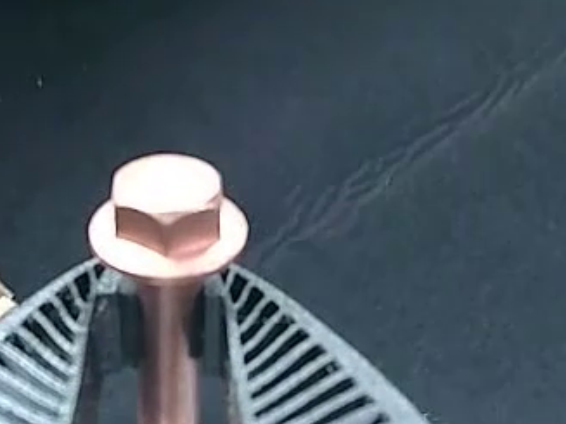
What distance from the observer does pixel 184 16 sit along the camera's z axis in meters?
0.433

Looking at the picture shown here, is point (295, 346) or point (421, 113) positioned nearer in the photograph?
point (295, 346)

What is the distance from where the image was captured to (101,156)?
14.37 inches

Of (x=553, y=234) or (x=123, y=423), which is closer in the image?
(x=123, y=423)

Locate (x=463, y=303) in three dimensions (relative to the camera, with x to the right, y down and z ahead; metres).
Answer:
(0.086, 0.043, 0.388)

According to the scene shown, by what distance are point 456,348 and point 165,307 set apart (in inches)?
10.90

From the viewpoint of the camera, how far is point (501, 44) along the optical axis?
505mm

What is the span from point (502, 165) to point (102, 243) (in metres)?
0.364

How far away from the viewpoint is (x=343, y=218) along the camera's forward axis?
392mm

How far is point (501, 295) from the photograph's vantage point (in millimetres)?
398

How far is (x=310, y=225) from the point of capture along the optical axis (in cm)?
38.4

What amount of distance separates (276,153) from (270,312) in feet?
0.951

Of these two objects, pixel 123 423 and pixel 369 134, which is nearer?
pixel 123 423

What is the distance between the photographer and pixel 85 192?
0.352 m

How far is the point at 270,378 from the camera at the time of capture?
0.101m

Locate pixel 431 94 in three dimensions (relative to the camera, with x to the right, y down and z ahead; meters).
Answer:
(0.087, -0.069, 0.460)

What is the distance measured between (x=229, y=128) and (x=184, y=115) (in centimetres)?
2.4
